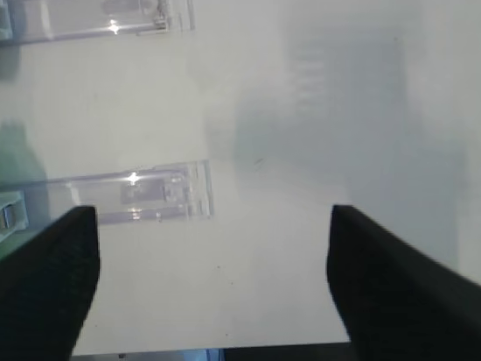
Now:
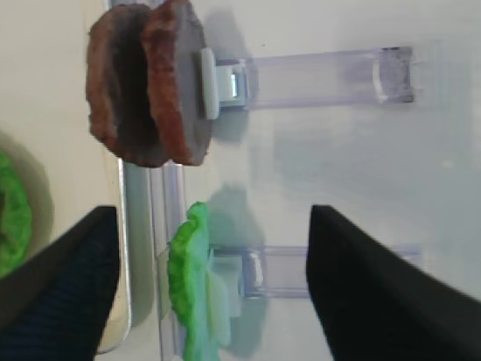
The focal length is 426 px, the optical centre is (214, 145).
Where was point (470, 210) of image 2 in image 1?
[227, 128]
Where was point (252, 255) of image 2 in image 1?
[36, 190]
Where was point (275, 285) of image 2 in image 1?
[61, 217]
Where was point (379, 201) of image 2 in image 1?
[148, 127]
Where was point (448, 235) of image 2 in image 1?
[210, 153]
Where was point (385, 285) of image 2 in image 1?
on the gripper
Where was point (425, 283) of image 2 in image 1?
on the gripper
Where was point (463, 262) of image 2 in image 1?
[225, 177]
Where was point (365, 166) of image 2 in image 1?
[132, 93]
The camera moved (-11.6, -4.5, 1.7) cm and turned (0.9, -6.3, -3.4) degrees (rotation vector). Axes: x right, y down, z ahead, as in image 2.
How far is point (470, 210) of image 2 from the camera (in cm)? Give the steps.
Match in image 1: (227, 128)
Lens distortion: small
With the camera's turn undone = (227, 128) rotated by (-0.9, 6.3, 3.4) degrees = (275, 137)
Parallax in x = 275 - 470 = -195 px
Pixels from centre = 275 - 214 = 61 px
Depth = (focal length × move right - pixels from centre × move ahead) / parallax = (426 × (-11.6) - 61 × 1.7) / (-195) = (-4941.6 - 103.7) / (-195) = -5045.3 / (-195) = 25.9 cm
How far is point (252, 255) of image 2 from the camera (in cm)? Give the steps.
Match in image 1: (36, 190)
Lens distortion: small
With the camera's turn undone = (36, 190) rotated by (-0.9, 6.3, 3.4) degrees = (86, 186)
Parallax in x = 86 - 252 = -166 px
Pixels from centre = 86 - 214 = -128 px
Depth = (focal length × move right - pixels from centre × move ahead) / parallax = (426 × (-11.6) - (-128) × 1.7) / (-166) = (-4941.6 - (-217.6)) / (-166) = -4724 / (-166) = 28.5 cm
